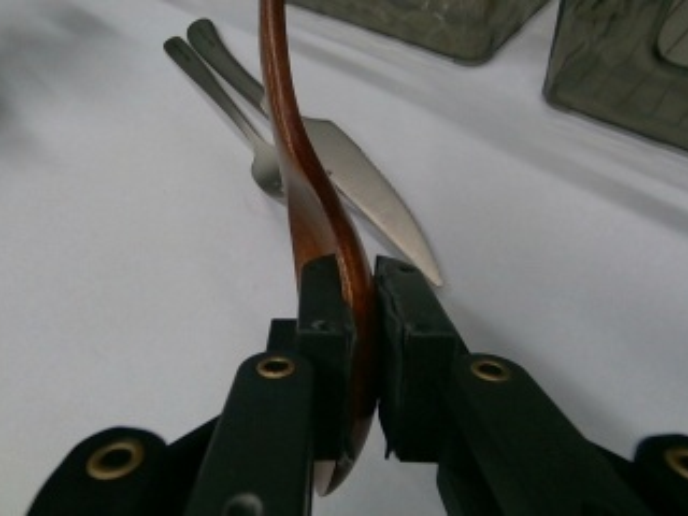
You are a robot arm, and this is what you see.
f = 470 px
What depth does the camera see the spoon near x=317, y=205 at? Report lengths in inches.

3.7

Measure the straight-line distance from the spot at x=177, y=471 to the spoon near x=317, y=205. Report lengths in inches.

2.1

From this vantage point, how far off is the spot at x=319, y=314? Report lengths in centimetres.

7.6

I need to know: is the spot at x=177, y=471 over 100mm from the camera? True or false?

false

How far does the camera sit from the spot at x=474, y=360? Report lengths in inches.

2.8

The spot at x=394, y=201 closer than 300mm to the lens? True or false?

true

